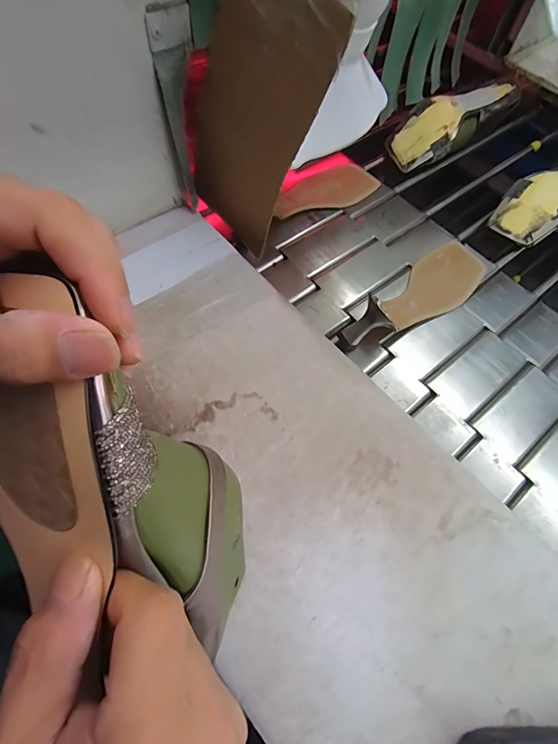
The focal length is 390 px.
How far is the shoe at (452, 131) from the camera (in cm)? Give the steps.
Edges: (389, 156), (517, 86)
True size parallel to the image plane ≈ 23.4 cm
Size in the image = sqrt((517 - 389)^2 + (156 - 86)^2) = 146 px
Depth = focal length * true size / size in the image = 390 * 23.4 / 146 = 62.5 cm
